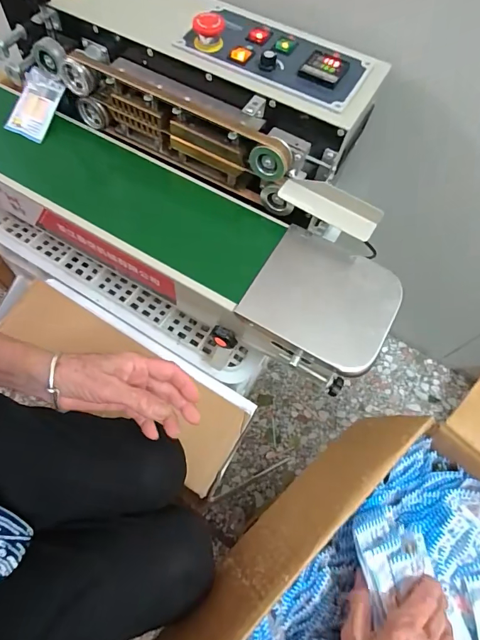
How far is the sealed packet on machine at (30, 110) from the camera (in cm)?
57.2
